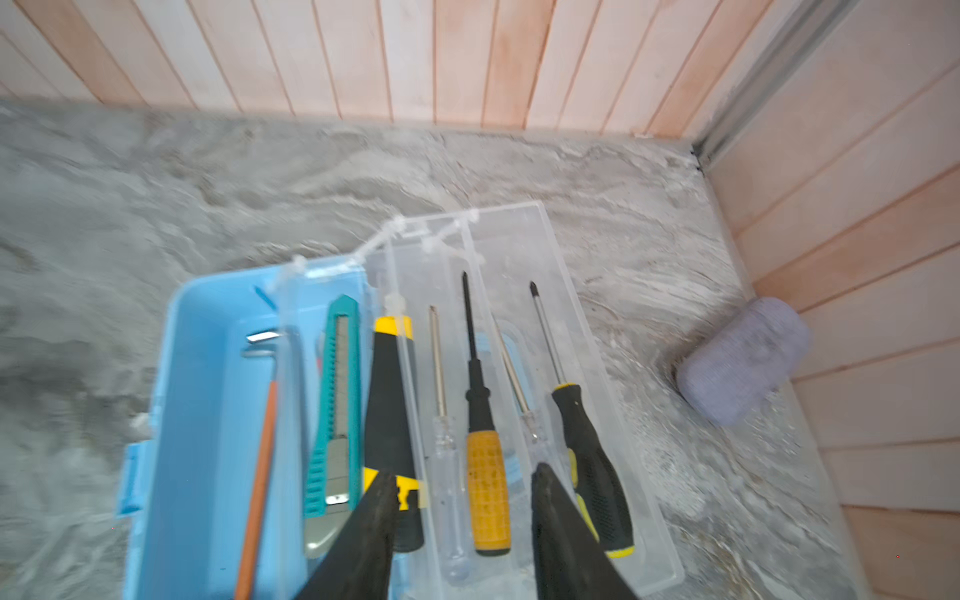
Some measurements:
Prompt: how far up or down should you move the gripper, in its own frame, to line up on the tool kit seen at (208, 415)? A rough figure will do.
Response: Down 13 centimetres

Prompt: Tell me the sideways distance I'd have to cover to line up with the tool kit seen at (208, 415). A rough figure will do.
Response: Left 22 centimetres

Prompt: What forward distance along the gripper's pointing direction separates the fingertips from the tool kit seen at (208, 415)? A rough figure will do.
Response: 16 centimetres

